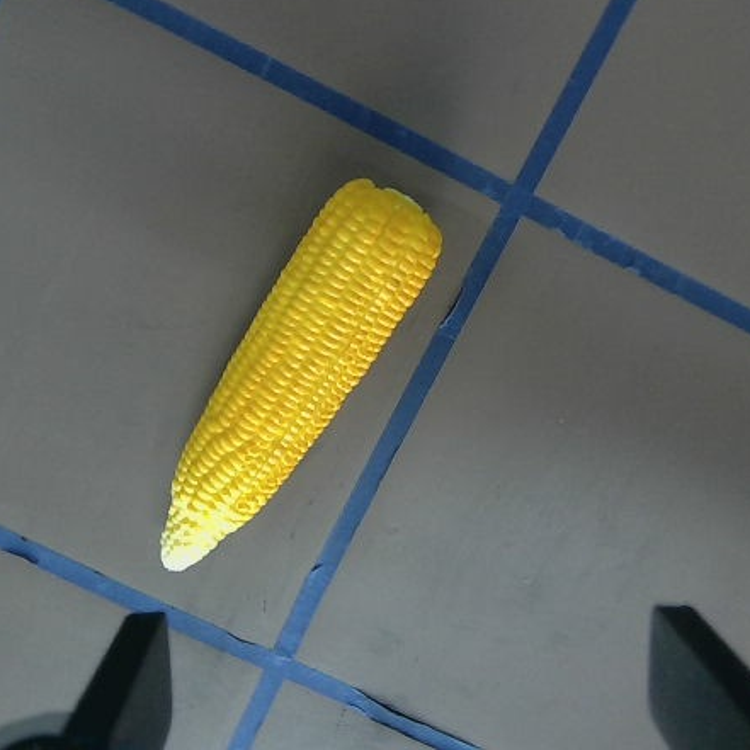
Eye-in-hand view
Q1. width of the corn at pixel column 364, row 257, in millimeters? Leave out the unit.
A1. 46

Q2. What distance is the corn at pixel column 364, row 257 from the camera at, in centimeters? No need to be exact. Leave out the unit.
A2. 30

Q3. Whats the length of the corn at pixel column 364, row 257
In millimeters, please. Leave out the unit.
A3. 183

